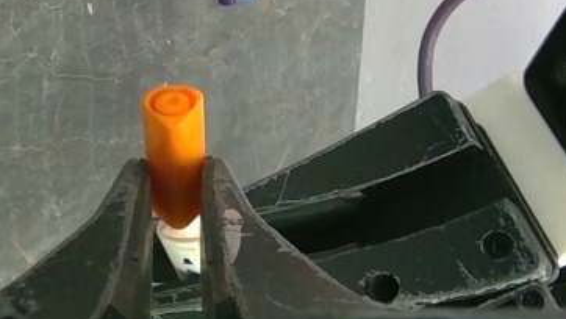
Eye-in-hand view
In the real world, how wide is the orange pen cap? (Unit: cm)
1.2 cm
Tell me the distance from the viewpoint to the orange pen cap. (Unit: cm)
13.1 cm
